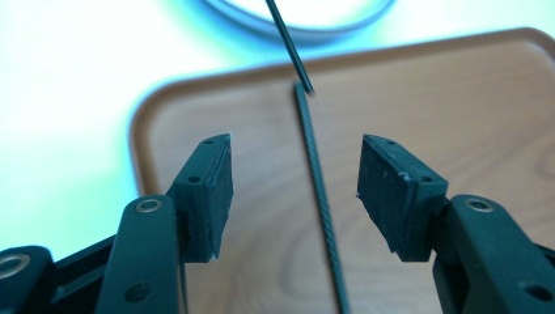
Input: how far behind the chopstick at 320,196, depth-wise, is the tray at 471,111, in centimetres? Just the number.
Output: 5.6
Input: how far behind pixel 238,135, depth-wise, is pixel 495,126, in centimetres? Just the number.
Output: 5.3
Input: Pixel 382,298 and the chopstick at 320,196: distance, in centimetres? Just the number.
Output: 6.3
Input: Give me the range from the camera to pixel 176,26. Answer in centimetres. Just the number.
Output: 19.2
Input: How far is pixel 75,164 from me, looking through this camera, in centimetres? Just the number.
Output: 14.5
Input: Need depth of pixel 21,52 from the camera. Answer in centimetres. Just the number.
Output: 16.0
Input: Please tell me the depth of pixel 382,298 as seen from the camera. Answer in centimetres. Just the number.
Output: 15.1
